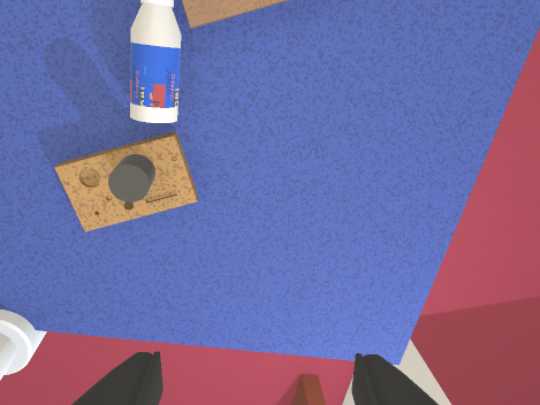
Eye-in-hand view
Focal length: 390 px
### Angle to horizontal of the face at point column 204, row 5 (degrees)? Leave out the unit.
0

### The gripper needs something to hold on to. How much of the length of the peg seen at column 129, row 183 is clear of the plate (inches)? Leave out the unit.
1.5

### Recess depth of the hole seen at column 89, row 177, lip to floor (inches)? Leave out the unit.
0.2

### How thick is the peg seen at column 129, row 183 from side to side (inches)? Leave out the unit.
1.6

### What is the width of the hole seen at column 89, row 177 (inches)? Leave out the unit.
0.9

